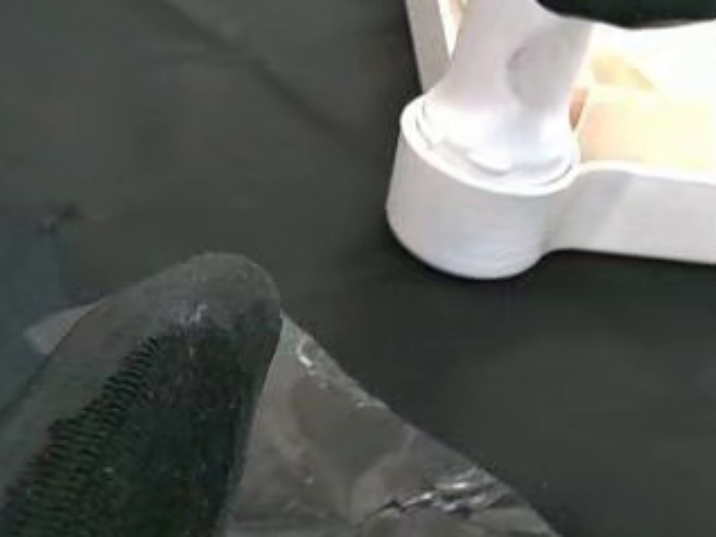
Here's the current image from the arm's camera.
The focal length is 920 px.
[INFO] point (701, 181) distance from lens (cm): 24.9
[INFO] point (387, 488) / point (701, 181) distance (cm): 12.7
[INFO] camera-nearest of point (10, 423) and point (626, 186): point (10, 423)
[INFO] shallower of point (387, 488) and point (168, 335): point (168, 335)
